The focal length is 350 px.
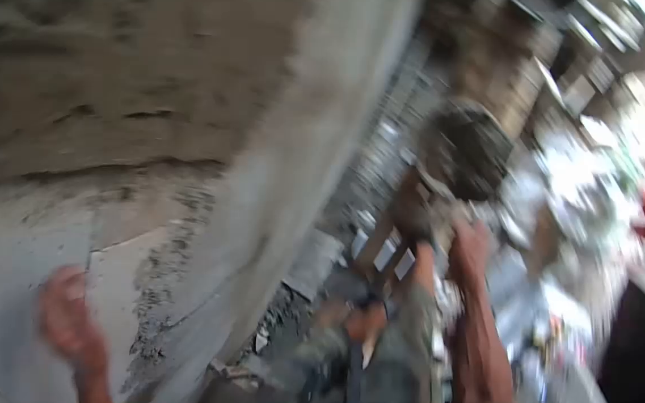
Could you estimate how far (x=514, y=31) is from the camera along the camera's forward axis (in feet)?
2.923

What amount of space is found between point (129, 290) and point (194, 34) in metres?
0.488

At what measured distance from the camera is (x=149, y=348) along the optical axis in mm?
800

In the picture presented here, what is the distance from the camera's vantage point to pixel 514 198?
255.1 centimetres

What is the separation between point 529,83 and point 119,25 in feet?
3.486

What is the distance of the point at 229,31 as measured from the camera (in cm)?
42.5

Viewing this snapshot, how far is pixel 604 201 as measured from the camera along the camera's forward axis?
1.519 meters

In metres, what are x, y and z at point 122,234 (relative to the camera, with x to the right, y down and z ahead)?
(-0.310, 0.059, 0.481)

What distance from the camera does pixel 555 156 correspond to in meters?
2.102

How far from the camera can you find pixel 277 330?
363.3cm

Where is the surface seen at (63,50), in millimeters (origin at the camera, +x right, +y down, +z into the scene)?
(-220, -125, 216)

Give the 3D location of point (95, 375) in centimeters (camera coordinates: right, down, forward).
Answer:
(-25.5, 21.3, 30.7)

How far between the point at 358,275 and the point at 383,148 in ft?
5.648

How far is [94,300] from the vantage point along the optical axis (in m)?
0.475

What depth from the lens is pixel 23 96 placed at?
0.199 m

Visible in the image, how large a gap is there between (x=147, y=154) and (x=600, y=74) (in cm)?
159.8

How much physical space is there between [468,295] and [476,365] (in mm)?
137
